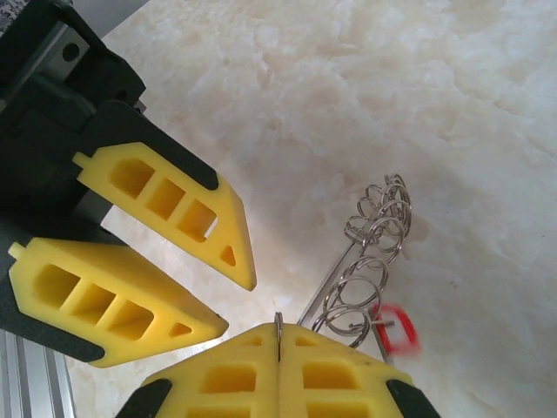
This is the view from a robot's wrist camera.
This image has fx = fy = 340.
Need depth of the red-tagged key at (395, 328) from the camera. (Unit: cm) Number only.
20.8
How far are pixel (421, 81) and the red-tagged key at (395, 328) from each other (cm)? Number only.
19.7
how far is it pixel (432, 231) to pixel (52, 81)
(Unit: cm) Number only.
21.6
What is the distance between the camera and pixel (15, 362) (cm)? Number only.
30.4
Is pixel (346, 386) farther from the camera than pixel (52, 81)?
No.
